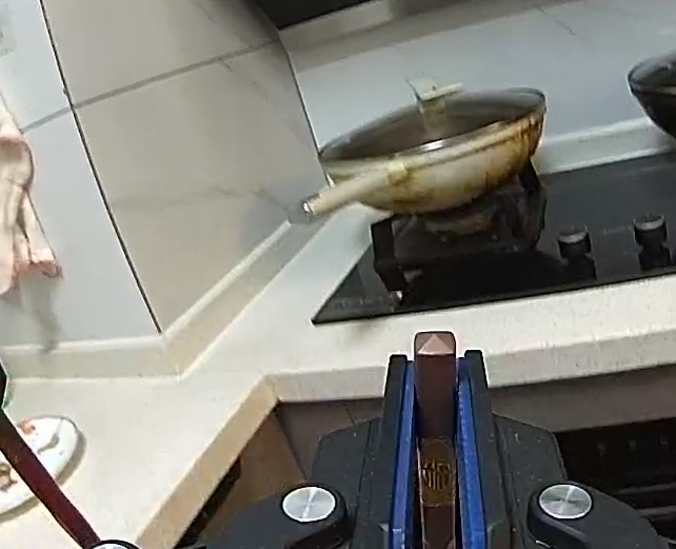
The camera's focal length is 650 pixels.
- depth of point [254, 380]: 0.747 m
- point-to-point distance point [534, 498]–point [254, 380]: 0.685 m
- point [48, 199] distance from lens: 0.792 m
- camera range to point [381, 348]: 0.721 m
- point [48, 199] to point [564, 366] dist: 0.653 m
